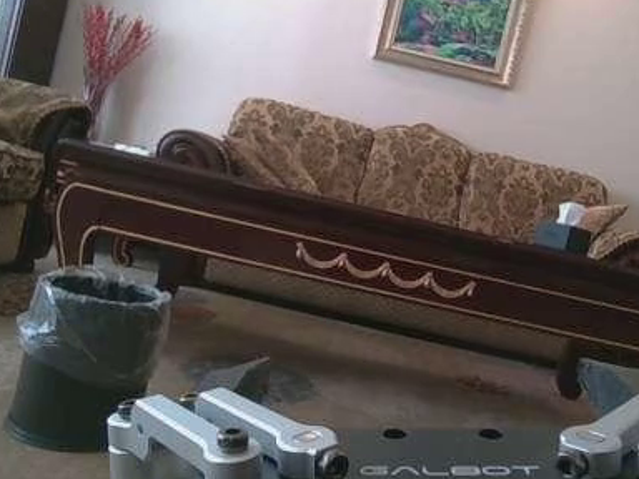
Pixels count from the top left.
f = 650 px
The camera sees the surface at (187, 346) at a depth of six feet.
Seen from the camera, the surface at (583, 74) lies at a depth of twelve feet.
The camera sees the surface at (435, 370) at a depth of eight feet.
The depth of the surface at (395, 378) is seven feet.
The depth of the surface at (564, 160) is twelve feet.
